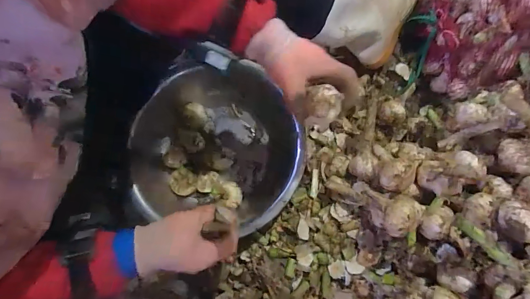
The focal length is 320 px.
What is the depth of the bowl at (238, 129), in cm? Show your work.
Opposite edges: (241, 59), (241, 237)
Actual size ≈ 32.6 cm
Size in the image = 237 - 59 = 178 px
Distance from the camera = focal length × actual size / size in the image = 320 × 32.6 / 178 = 58.6 cm
